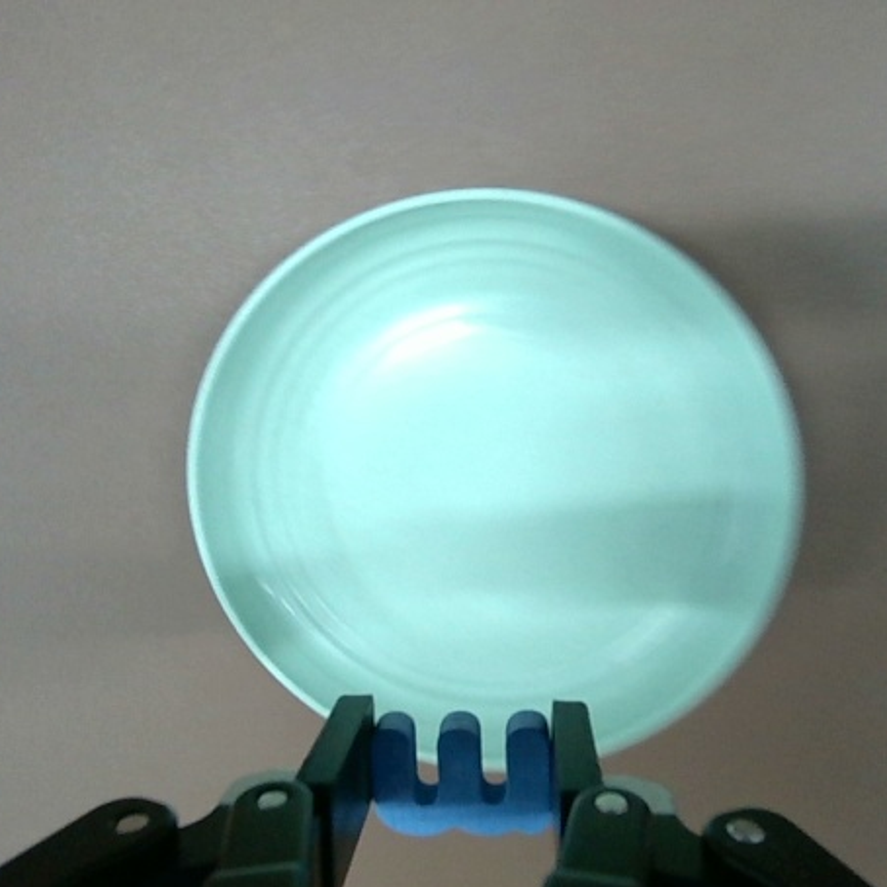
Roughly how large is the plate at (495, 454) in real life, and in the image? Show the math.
Physical size ≈ 19.9 cm
Edges: (188, 478), (800, 478)
Apparent size = 800 − 188 = 612 px
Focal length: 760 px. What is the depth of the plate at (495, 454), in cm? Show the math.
Distance = focal length × physical size ÷ apparent size = 760 × 19.9 ÷ 612 = 24.7 cm
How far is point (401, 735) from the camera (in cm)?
15.3
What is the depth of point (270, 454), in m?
0.263
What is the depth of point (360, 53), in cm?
23.5
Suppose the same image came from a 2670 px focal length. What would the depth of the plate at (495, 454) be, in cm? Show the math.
Distance = focal length × physical size ÷ apparent size = 2670 × 19.9 ÷ 612 = 86.8 cm
